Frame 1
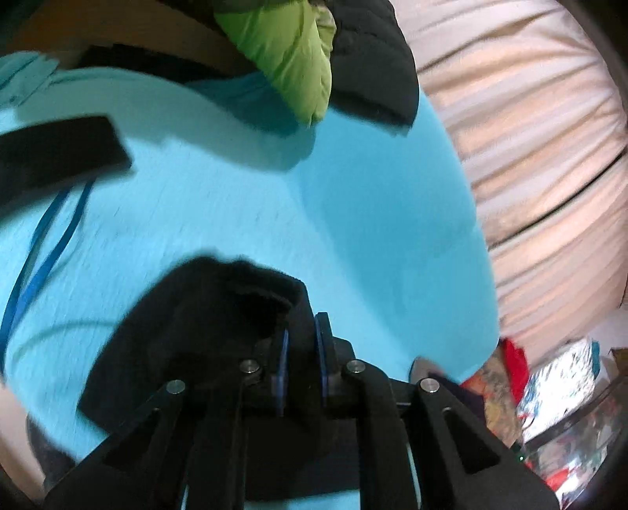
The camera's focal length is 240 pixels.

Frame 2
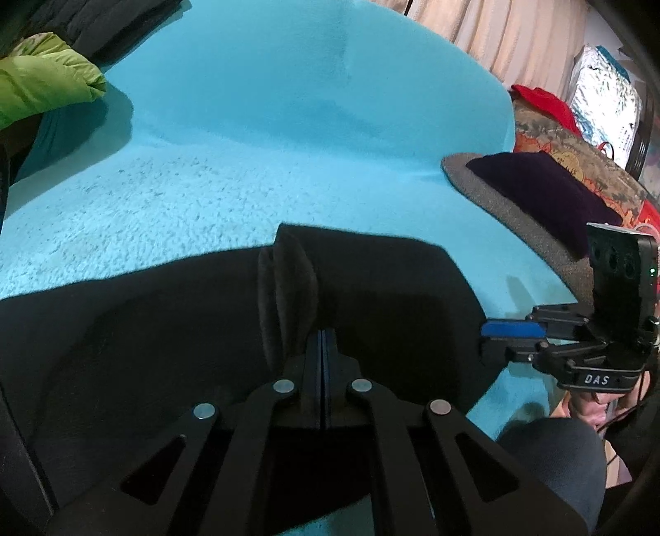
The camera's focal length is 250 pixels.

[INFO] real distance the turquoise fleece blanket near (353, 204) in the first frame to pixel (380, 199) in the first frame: 7 cm
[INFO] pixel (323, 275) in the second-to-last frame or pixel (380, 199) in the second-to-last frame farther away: pixel (380, 199) in the second-to-last frame
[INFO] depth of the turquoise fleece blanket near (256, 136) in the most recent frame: 47 cm
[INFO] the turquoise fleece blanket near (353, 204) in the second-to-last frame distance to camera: 60 cm
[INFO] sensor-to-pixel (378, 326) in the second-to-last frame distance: 72 cm
